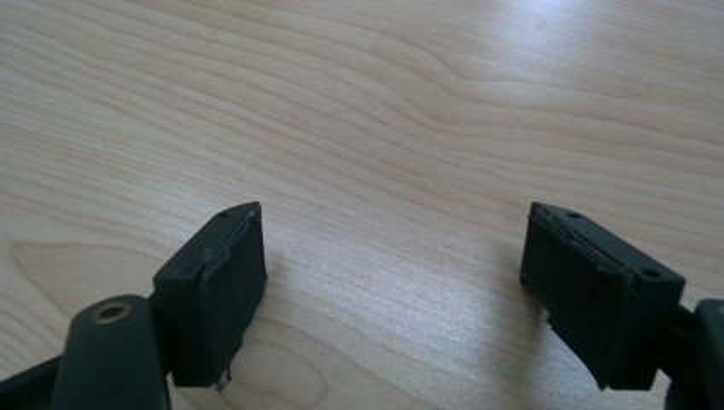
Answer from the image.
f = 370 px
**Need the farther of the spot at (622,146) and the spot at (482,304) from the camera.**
The spot at (622,146)

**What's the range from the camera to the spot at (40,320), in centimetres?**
9.9 cm

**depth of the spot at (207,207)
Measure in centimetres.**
11.6 cm

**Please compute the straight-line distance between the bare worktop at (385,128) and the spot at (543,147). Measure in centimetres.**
5.5 cm

